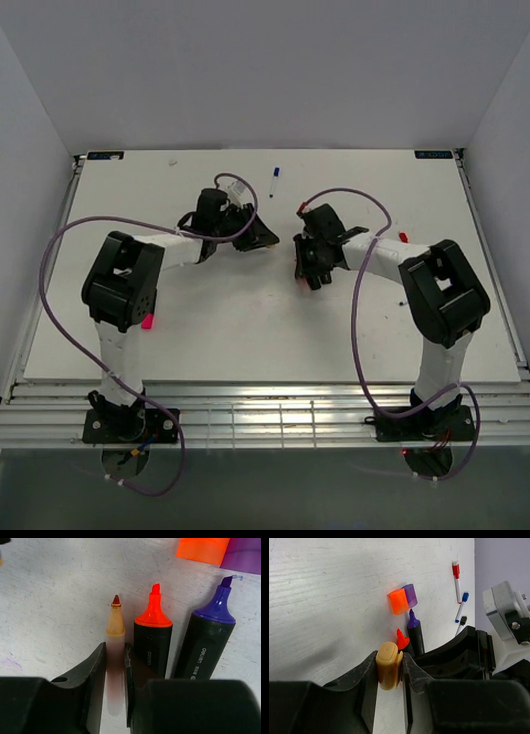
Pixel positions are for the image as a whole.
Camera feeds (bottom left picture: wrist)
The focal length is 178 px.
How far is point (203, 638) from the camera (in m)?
0.12
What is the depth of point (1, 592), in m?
0.16
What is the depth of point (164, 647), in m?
0.13
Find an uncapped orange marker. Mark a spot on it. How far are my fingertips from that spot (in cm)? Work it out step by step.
Where the fingertips would meet: at (115, 647), depth ~ 14.9 cm
Uncapped orange marker: at (152, 639), depth ~ 12.5 cm
Ahead = object depth - fingertip depth = 12.5 - 14.9 = -2.4 cm
Right of the fingertips ~ 2.7 cm
Down from the fingertips ~ -0.9 cm
Distance = sqrt(ahead**2 + right**2 + down**2) = sqrt((-2.4)**2 + 2.7**2 + (-0.9)**2) = 3.7 cm
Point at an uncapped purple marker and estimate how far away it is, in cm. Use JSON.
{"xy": [209, 639], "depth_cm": 11.4}
